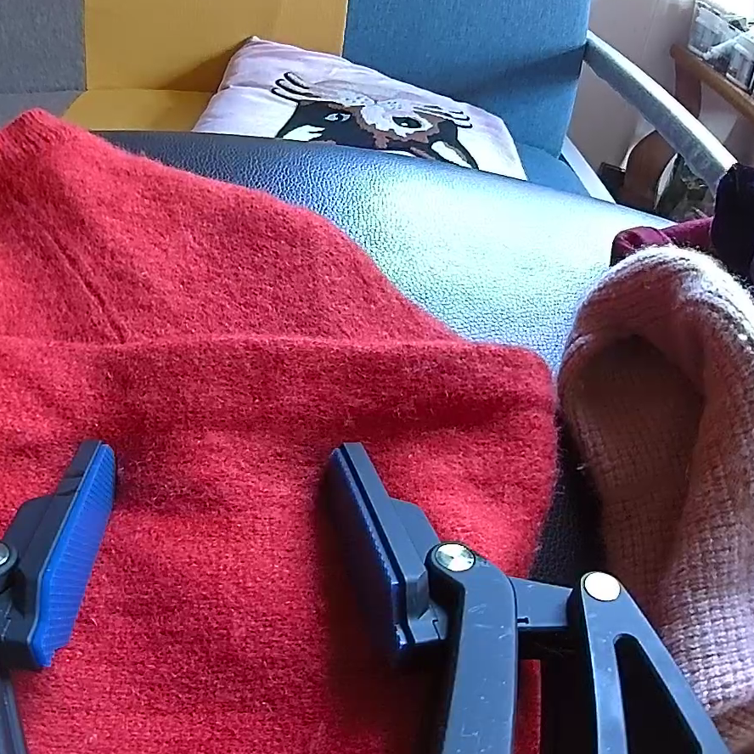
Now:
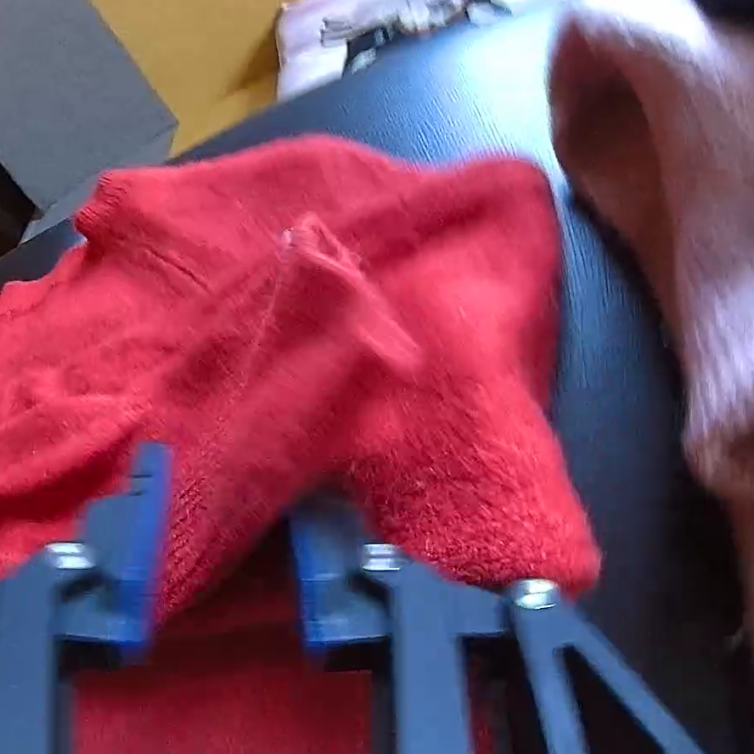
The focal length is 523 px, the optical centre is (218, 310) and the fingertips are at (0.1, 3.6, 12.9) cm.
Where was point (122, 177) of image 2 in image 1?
[51, 126]
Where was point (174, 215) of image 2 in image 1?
[101, 207]
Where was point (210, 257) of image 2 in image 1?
[132, 287]
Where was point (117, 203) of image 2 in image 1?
[33, 153]
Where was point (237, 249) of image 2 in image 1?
[172, 293]
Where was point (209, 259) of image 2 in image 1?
[131, 289]
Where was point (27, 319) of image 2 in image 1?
out of view
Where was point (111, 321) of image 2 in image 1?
out of view
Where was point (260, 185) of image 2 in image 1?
[220, 226]
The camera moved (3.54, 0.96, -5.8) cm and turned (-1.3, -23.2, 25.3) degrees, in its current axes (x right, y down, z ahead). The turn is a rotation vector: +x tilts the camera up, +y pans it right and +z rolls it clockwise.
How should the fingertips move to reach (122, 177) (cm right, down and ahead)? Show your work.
Same point in image 1: (51, 126)
Lens distortion: too large to triangulate
Depth ≈ 26.1 cm
Right of the camera ≈ -5.0 cm
Down from the camera ≈ -6.8 cm
Offset = (right, down, depth) - fingertips = (-5.0, -6.8, 26.1) - (0.1, 3.6, 12.9) = (-5.1, -10.4, 13.2) cm
Between the fingers? no
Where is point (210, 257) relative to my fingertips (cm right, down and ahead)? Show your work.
Same point in image 1: (132, 287)
Lens distortion: small
Without the rotation = (132, 287) rotated by (1.3, 23.2, -25.3) degrees = (336, 267)
Parallax in x = 336 - 210 = 126 px
Pixels from centre = 336 - 218 = 118 px
Depth = (focal length * move right - pixels from centre * move ahead) / parallax = (523 * 3.54 - 118 * (-5.8)) / 126 = (1851.42 - (-684.4)) / 126 = 2535.82 / 126 = 20.1 cm
Right of the camera = (x - centre x) * depth / focal length = (210 - 218) * 20.1 / 523 = -0.3 cm
Down from the camera = (y - centre y) * depth / focal length = (257 - 310) * 20.1 / 523 = -2.0 cm
Offset = (right, down, depth) - fingertips = (-0.3, -2.0, 20.1) - (0.1, 3.6, 12.9) = (-0.4, -5.6, 7.2) cm
Between the fingers? no
